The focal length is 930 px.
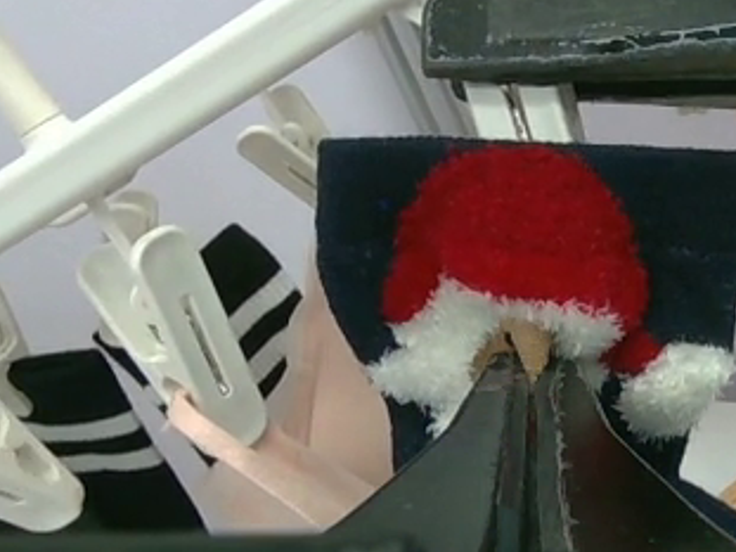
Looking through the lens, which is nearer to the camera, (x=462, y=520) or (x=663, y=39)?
(x=462, y=520)

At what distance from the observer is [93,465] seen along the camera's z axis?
37.8 centimetres

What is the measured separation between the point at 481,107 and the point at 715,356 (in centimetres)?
5.5

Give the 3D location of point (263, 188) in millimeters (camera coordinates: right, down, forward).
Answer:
(-68, -60, 651)

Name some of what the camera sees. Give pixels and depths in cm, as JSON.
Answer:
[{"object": "pale pink garment", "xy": [268, 448], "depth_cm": 21.5}, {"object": "red-white Santa hat", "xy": [528, 247], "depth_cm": 12.8}]

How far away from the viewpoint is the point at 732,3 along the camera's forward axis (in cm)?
12.8

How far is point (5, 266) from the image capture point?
0.541 m

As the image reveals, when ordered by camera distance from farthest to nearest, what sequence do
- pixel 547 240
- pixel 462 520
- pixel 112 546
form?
pixel 547 240
pixel 462 520
pixel 112 546

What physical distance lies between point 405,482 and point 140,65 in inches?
21.94

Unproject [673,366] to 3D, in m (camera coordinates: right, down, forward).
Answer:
(0.047, 0.014, 0.137)

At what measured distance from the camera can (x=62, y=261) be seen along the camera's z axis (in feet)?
1.835

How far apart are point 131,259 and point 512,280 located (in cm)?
9.8

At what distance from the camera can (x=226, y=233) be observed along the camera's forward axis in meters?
0.365

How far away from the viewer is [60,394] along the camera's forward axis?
0.365m

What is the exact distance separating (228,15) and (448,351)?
0.558 metres

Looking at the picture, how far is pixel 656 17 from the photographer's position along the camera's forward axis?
133mm

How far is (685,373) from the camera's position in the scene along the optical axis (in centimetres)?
13.7

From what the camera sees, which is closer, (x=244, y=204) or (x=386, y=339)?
(x=386, y=339)
